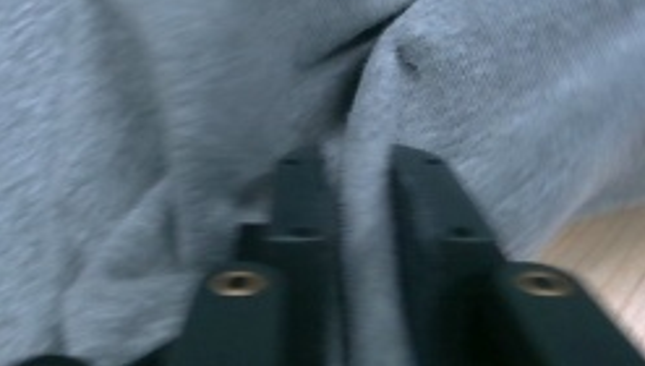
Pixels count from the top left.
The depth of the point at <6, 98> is 121 millimetres.
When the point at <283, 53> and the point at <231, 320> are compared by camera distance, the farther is the point at <283, 53>.
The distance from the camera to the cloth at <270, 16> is 109 millimetres.
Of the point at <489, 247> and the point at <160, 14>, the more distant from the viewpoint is the point at <160, 14>.
